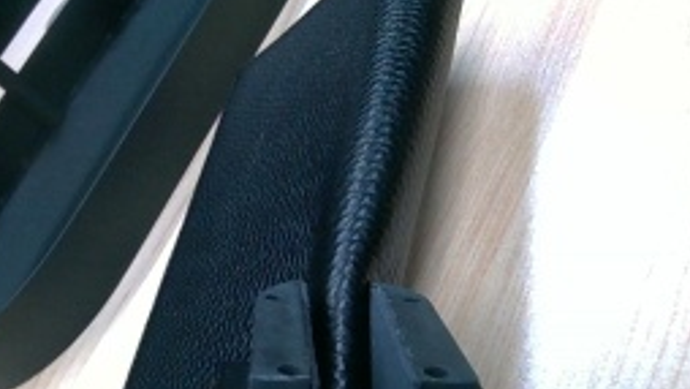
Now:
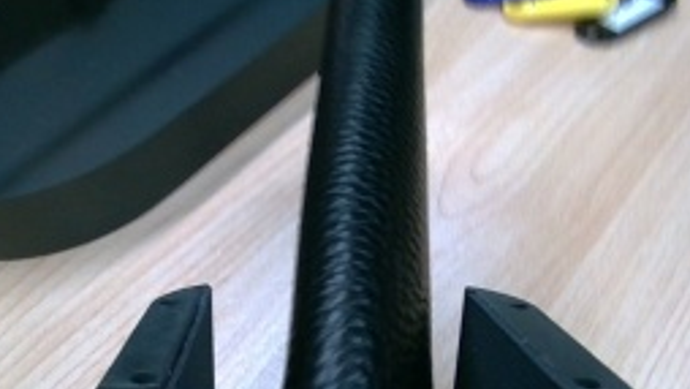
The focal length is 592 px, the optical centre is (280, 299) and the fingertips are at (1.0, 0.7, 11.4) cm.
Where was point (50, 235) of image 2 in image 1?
[42, 344]
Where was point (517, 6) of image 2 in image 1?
out of view
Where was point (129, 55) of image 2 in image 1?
[88, 149]
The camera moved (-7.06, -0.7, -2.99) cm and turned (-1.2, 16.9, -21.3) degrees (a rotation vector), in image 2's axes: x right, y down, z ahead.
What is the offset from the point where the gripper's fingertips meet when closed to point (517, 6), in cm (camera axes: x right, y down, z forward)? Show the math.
Match in image 1: out of view, so can't triangulate
Depth: about 26.7 cm
Right of the camera = (x - centre x) * depth / focal length = (517 - 280) * 26.7 / 592 = 10.7 cm
Down from the camera = (y - centre y) * depth / focal length = (6 - 299) * 26.7 / 592 = -13.2 cm
Offset = (right, down, depth) - fingertips = (10.7, -13.2, 26.7) - (1.0, 0.7, 11.4) = (9.7, -13.9, 15.3) cm
Would the fingertips close on that exact spot? no
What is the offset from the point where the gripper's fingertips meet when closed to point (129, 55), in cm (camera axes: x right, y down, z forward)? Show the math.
Match in image 1: (88, 149)
Lens distortion: small
Without the rotation = (88, 149) rotated by (1.2, -16.9, 21.3) degrees = (-44, 10)
Disparity in x = -44 - 129 = -173 px
Pixels from centre = -44 - 280 = -324 px
Depth = (focal length * move right - pixels from centre * move ahead) / disparity = (592 * (-7.06) - (-324) * (-2.99)) / (-173) = (-4179.52 - 968.76) / (-173) = -5148.28 / (-173) = 29.8 cm
Right of the camera: about -7.7 cm
Down from the camera: about -12.4 cm
Offset = (right, down, depth) - fingertips = (-7.7, -12.4, 29.8) - (1.0, 0.7, 11.4) = (-8.7, -13.1, 18.4) cm
Would the fingertips close on that exact spot? no
